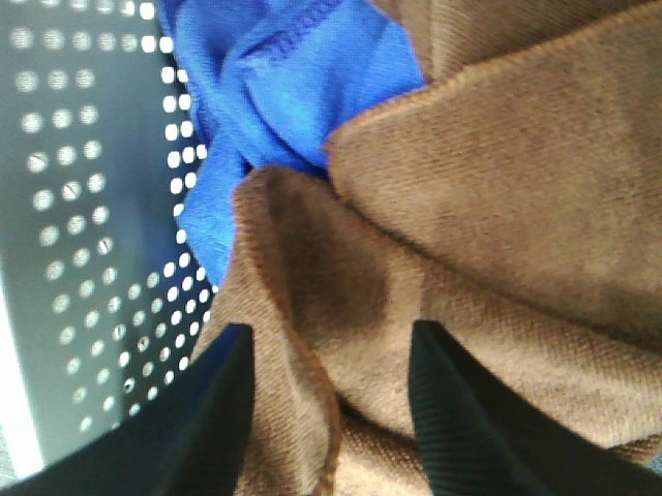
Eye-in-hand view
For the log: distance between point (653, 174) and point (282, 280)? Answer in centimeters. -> ~9.5 cm
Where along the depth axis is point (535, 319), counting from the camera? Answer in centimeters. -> ~12.2 cm
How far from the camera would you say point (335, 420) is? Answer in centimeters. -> ~11.9 cm
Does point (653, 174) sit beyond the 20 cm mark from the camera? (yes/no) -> no
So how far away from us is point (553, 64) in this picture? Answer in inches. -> ~4.7 in
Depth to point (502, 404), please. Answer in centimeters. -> ~8.2 cm
